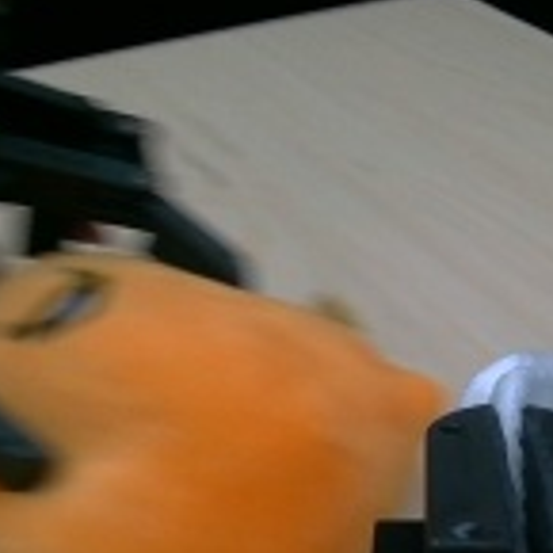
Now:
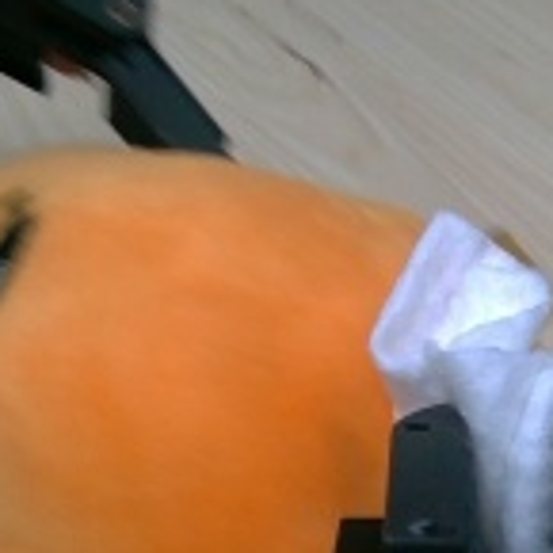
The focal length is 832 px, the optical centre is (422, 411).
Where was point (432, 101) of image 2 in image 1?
[307, 201]
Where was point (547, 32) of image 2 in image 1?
[398, 146]
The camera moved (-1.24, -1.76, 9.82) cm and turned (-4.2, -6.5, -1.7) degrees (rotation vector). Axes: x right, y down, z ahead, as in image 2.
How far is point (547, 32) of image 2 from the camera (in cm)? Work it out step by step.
Same point in image 1: (398, 146)
Lens distortion: small
With the camera's turn undone = (398, 146) rotated by (4.2, 6.5, 1.7) degrees = (502, 77)
Shift in x = 502 - 547 = -45 px
Pixels from centre = 502 - 422 = 80 px
Depth = (focal length × move right - pixels from centre × move ahead) / shift = (832 × (-1.24) - 80 × 9.82) / (-45) = (-1031.68 - 785.6) / (-45) = -1817.28 / (-45) = 40.4 cm
